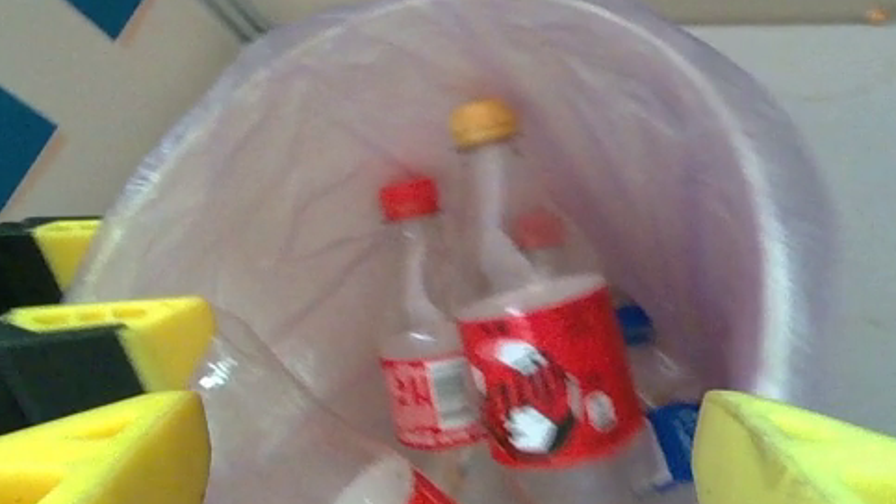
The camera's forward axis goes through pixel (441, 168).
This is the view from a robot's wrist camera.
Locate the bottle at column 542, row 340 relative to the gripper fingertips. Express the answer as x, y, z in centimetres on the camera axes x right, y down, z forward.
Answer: 3.9, 3.6, 20.0
